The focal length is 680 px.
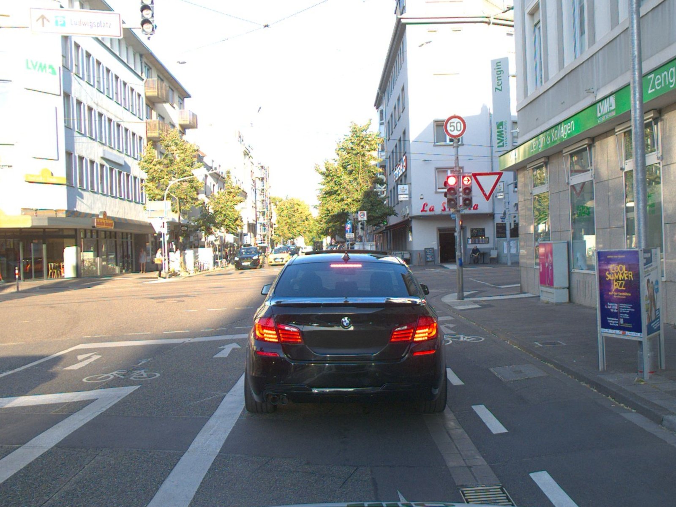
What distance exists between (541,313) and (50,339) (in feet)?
29.9

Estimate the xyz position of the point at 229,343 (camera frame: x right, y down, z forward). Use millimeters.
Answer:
(-1769, 1400, 11222)

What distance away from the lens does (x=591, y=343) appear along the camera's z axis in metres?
9.15

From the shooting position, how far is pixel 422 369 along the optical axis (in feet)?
18.2

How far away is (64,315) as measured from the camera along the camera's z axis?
1692cm

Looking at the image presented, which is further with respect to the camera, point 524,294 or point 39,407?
point 524,294

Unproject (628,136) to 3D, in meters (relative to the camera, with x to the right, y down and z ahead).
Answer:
(5.18, -1.99, 11.96)

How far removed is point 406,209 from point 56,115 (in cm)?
2412

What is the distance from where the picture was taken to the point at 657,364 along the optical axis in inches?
286

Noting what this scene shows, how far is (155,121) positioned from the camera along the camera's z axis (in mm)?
56686

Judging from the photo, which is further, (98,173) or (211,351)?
(98,173)

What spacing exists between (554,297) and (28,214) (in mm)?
28662

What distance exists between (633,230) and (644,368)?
5365 mm

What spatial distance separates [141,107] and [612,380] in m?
50.6

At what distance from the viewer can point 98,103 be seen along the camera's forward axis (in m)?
42.7

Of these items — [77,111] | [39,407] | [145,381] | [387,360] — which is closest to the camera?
[387,360]

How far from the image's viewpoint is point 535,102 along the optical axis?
17.4 meters

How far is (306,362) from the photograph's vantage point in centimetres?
568

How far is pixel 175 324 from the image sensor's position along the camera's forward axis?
1412 centimetres

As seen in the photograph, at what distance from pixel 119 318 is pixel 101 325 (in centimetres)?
148

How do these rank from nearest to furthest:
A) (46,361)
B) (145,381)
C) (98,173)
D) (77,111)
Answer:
(145,381), (46,361), (77,111), (98,173)

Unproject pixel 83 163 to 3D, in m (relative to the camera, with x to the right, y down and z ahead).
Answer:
(-14.73, -4.99, 40.14)

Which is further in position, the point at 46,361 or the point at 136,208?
the point at 136,208
